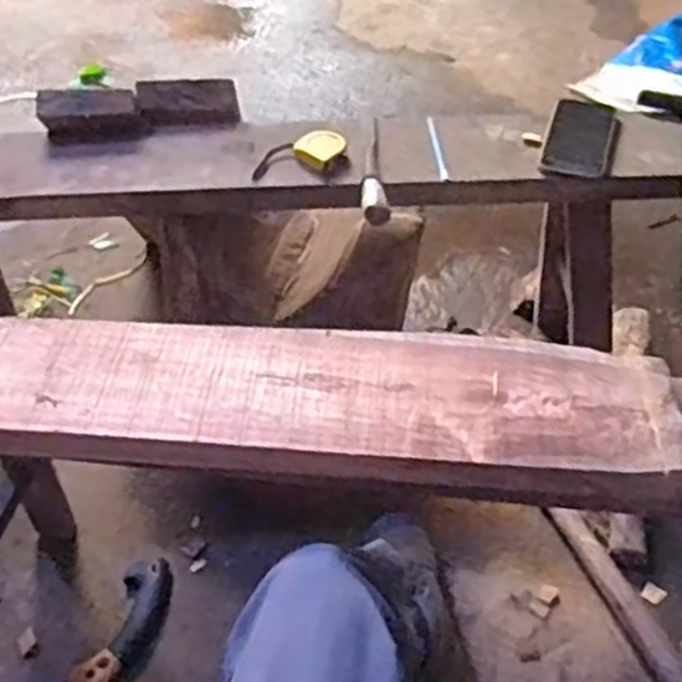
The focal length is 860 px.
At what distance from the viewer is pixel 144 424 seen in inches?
27.33

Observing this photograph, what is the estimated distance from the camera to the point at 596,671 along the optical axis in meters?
1.05

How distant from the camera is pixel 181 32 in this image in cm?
251.8

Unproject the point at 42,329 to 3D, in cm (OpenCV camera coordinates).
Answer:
(-27.5, -1.1, 77.6)

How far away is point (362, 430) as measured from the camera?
0.69 meters

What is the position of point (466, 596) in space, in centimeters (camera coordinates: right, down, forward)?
(16.6, 34.1, 115.1)

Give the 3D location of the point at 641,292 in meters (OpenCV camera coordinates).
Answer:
(0.549, -0.090, 1.588)

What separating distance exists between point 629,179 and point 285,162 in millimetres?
405

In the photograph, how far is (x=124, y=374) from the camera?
2.408ft

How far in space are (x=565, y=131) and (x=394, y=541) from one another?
1.821ft

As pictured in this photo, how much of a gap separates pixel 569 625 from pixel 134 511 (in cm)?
61.9

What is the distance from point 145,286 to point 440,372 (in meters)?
1.04

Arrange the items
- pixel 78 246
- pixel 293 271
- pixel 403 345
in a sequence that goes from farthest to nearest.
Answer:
pixel 78 246
pixel 293 271
pixel 403 345

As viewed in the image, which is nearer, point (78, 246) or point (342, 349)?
point (342, 349)

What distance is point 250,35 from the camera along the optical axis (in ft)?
8.12

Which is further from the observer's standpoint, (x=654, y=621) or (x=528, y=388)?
(x=654, y=621)

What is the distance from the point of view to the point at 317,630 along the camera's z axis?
0.60 m

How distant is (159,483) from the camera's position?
129.3 cm

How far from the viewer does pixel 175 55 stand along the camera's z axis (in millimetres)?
2408

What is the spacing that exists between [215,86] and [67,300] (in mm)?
671

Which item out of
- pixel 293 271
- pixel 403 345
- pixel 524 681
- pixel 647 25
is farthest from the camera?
pixel 647 25

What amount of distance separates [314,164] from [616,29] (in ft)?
5.33
